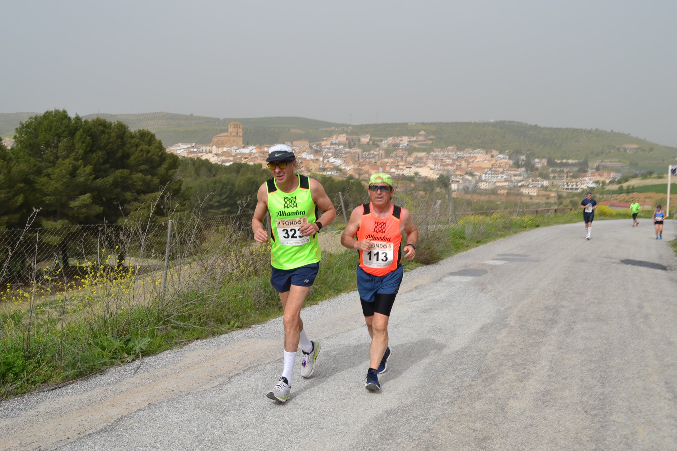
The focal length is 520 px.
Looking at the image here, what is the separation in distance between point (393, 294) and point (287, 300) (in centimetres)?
95

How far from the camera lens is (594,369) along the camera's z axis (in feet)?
17.0

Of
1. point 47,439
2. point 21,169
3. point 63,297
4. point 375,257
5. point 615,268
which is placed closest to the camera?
point 47,439

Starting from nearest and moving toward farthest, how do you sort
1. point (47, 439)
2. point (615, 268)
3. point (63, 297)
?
point (47, 439) < point (63, 297) < point (615, 268)

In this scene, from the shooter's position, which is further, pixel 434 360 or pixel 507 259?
pixel 507 259

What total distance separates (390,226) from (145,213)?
30891mm

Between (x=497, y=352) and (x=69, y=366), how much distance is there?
4465mm

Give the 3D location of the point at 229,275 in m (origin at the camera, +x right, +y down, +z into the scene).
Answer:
(-1.67, 0.76, 7.91)

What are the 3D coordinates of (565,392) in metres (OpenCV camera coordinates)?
(2.01, 1.48, 4.57)

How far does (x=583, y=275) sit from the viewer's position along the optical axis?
11141 millimetres

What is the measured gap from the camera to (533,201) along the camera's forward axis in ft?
125

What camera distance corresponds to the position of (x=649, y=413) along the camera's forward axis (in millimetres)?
4145

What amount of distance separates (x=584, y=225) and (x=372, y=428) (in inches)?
1081

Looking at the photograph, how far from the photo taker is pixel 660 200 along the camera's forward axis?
52.7 m

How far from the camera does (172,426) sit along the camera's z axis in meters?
3.93

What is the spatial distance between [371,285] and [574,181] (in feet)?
214

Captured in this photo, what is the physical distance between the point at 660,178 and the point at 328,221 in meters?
87.9

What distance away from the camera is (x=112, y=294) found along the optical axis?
5.94 meters

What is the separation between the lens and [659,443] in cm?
366

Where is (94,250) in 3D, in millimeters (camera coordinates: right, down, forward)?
(-4696, 490, 9938)

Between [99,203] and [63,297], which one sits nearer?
[63,297]

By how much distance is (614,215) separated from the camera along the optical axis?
4406 cm

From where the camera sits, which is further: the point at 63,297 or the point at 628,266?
the point at 628,266
